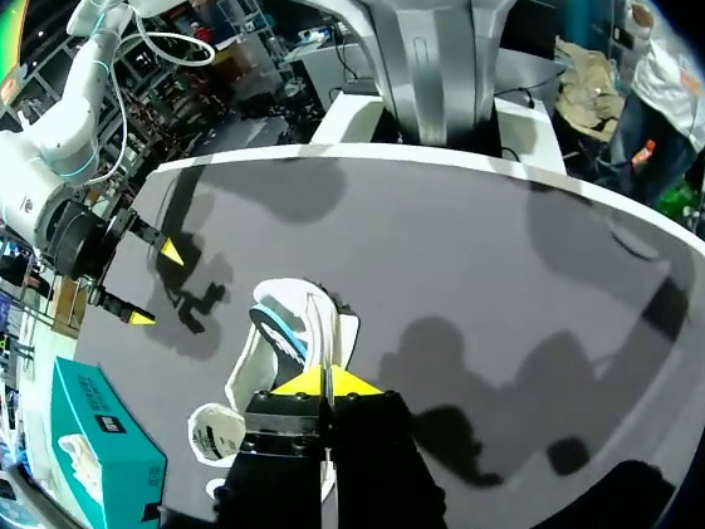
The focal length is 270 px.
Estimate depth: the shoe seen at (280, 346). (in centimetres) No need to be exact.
25 cm
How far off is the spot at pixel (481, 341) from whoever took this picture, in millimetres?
266 mm
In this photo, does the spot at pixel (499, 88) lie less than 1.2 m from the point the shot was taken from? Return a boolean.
true
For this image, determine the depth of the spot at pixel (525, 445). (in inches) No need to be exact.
8 in
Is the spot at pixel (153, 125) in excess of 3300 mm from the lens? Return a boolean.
false
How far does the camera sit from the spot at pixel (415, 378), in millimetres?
269 mm
